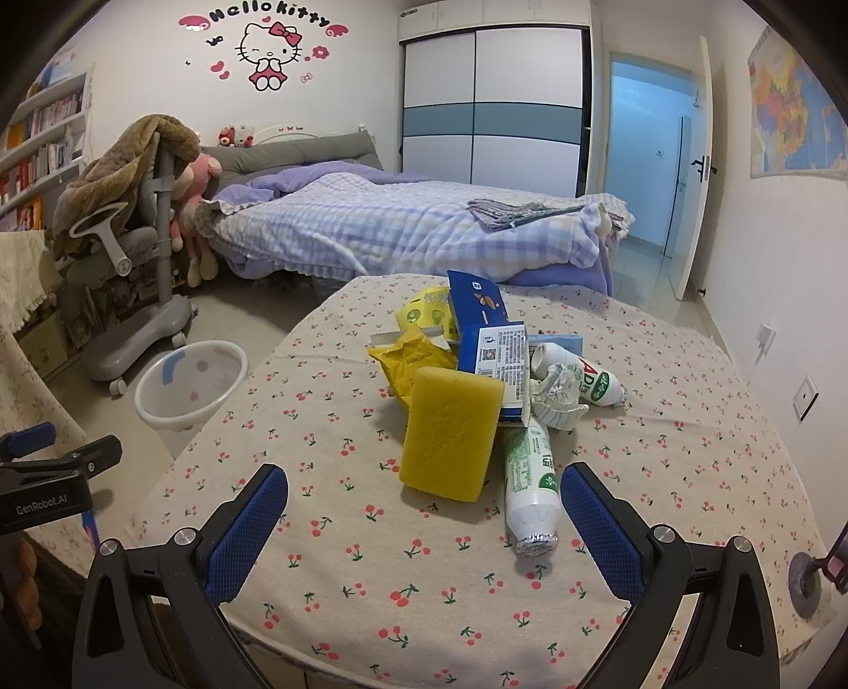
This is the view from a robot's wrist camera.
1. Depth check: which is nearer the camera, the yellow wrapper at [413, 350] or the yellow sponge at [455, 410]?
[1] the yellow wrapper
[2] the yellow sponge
2
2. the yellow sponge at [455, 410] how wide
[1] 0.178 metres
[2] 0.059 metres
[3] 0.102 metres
2
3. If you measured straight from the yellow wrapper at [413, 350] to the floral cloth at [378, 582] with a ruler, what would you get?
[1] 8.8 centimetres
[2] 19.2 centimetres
2
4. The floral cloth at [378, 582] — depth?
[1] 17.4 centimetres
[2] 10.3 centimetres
1
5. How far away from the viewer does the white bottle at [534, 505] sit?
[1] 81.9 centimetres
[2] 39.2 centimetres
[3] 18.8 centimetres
3
